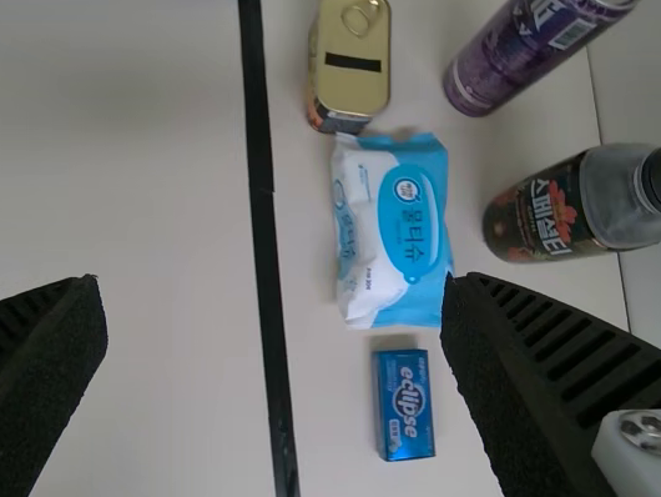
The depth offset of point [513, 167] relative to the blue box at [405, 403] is 8 cm.
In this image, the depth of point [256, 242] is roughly 37 cm.
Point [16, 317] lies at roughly 9 cm from the camera.
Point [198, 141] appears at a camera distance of 37 cm.
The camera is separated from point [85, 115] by 36 cm.
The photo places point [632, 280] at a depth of 45 cm.
